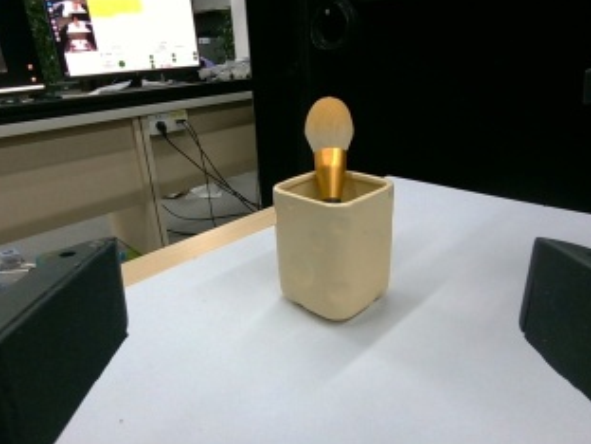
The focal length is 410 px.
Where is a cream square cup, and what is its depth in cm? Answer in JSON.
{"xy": [332, 236], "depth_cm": 30.7}
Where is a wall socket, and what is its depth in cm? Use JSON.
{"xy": [171, 116], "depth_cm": 154.6}
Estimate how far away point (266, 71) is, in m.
1.356
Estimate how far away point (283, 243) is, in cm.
34.9
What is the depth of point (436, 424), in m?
0.249
